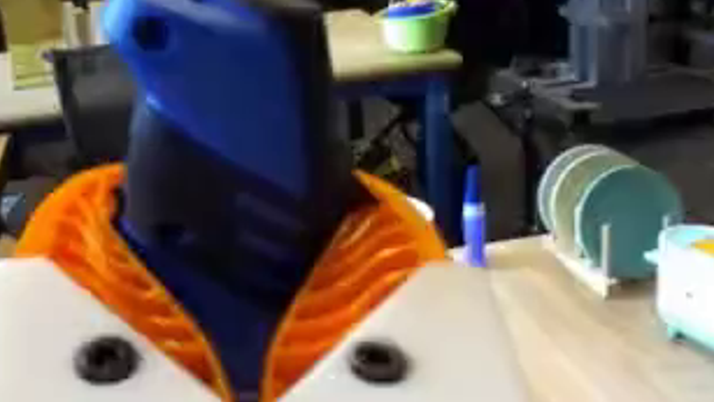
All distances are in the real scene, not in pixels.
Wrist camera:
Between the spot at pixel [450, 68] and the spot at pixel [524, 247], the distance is 114 cm.
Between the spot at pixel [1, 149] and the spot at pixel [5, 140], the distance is 5 cm.
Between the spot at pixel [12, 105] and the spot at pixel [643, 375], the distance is 160 cm.
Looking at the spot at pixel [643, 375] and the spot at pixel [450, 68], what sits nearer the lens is the spot at pixel [643, 375].
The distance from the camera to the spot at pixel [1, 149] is 174 cm.
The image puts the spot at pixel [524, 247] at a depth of 104 cm.
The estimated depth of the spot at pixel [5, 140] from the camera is 178 cm.
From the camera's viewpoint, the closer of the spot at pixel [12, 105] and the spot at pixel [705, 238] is the spot at pixel [705, 238].
